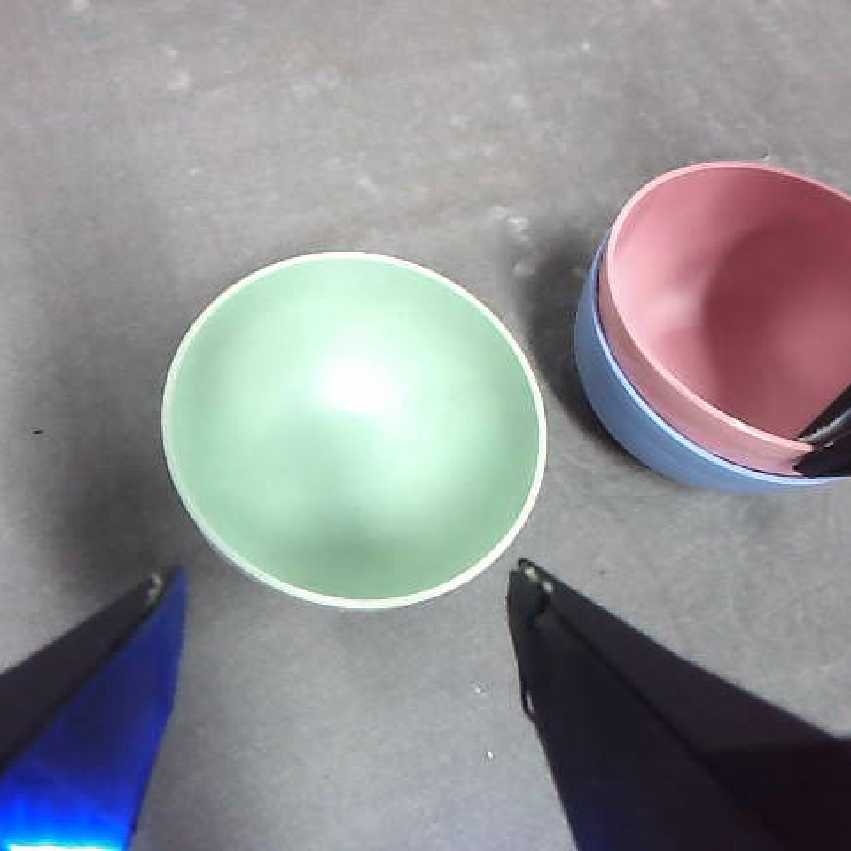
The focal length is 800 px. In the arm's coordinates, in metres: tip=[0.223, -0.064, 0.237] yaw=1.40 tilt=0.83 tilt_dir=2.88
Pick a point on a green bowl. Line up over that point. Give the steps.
Green bowl: pixel (355, 421)
Going straight down, the gripper lands at: (300, 753)
Error right in the picture ~ 0.023 m
Error up in the picture ~ 0.147 m
Picture right, in the arm's axes = (cos(yaw), sin(yaw)) = (cos(1.40), sin(1.40)) = (0.170, 0.985)
Picture up, in the arm's axes = (-sin(yaw), cos(yaw)) = (-0.985, 0.170)
Move = error right * picture right + error up * picture up = 0.023 * (0.170, 0.985) + 0.147 * (-0.985, 0.170) = (-0.141, 0.048) m
Goal = tip + move = (0.223, -0.064) + (-0.141, 0.048) = (0.082, -0.016) m
Length of the move = sqrt((-0.141)**2 + 0.048**2) = 0.149 m
Lined up before moving (within 0.02 m)? 0.149 >= 0.02, so no
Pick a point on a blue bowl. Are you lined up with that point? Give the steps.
Blue bowl: pixel (623, 408)
Going straight down, the gripper lands at: (300, 753)
Error right in the picture ~ 0.132 m
Error up in the picture ~ 0.130 m
Picture right, in the arm's axes = (cos(yaw), sin(yaw)) = (cos(1.40), sin(1.40)) = (0.170, 0.985)
Picture up, in the arm's axes = (-sin(yaw), cos(yaw)) = (-0.985, 0.170)
Move = error right * picture right + error up * picture up = 0.132 * (0.170, 0.985) + 0.130 * (-0.985, 0.170) = (-0.106, 0.152) m
Goal = tip + move = (0.223, -0.064) + (-0.106, 0.152) = (0.117, 0.088) m
Length of the move = sqrt((-0.106)**2 + 0.152**2) = 0.185 m
Lined up (within 0.02 m)? 0.185 >= 0.02, so no
